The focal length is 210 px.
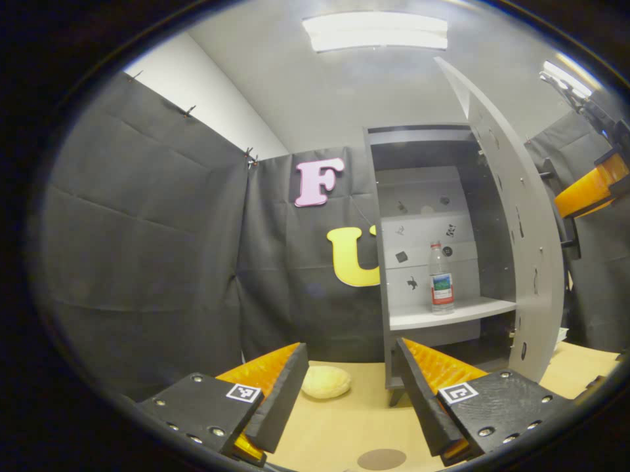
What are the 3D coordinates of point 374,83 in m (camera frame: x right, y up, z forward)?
(0.528, 1.859, 1.601)

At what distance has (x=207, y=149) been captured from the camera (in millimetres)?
1007

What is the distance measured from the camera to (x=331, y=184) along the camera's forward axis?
1129 mm

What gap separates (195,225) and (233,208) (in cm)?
32.1

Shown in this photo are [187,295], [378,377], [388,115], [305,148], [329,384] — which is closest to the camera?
[329,384]

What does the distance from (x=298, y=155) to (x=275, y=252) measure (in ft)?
2.42

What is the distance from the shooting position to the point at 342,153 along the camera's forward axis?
120.7 cm

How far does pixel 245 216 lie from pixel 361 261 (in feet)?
2.45

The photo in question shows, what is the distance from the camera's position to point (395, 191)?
2.619 feet

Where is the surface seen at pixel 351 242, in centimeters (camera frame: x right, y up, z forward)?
(16.8, -3.6, 95.9)

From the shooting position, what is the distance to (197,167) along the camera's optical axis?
943 mm

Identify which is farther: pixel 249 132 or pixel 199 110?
pixel 249 132

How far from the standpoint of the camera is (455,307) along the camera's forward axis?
50.1cm

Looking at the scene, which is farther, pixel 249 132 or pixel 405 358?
pixel 249 132

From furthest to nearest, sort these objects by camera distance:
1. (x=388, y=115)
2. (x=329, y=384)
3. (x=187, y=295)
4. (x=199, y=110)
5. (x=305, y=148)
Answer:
(x=305, y=148) → (x=388, y=115) → (x=199, y=110) → (x=187, y=295) → (x=329, y=384)

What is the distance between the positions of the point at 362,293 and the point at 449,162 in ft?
2.46

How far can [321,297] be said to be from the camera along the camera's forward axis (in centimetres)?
94.1

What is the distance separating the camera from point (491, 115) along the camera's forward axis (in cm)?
30.2

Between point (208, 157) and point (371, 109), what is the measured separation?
199.8cm

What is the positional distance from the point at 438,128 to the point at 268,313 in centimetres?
117.7

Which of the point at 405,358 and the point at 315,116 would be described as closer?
the point at 405,358

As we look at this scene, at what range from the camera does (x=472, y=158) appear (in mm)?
526

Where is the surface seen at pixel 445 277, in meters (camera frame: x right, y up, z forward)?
(0.338, -0.126, 0.459)
